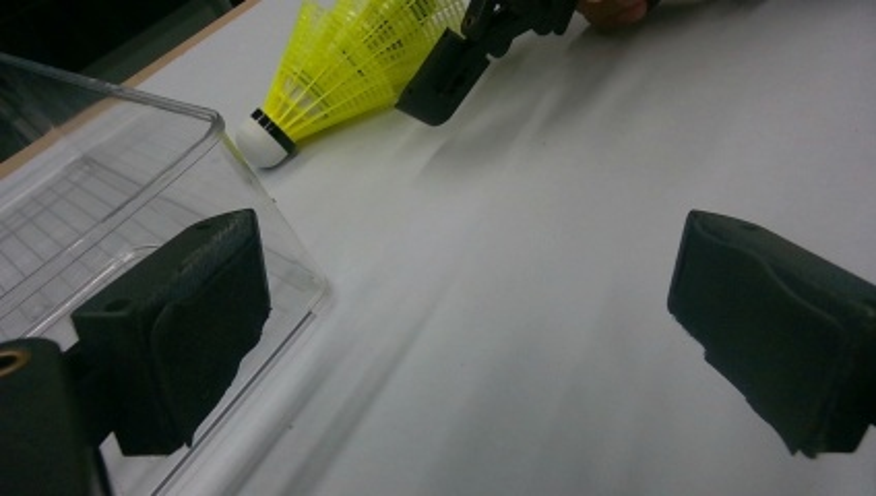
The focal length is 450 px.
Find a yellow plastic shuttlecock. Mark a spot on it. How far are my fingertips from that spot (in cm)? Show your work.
Where the fingertips would meet: at (478, 256), depth ≈ 11.2 cm
Yellow plastic shuttlecock: at (360, 46), depth ≈ 23.4 cm
Forward = object depth - fingertip depth = 23.4 - 11.2 = 12.2 cm
Right of the fingertips ≈ -5.0 cm
Down from the fingertips ≈ -10.8 cm
Straight-line distance = √(forward² + right² + down²) = √(12.2² + (-5.0)² + (-10.8)²) = 17.0 cm
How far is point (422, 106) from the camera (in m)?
0.20
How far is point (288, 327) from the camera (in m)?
0.16
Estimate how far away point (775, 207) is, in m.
0.15
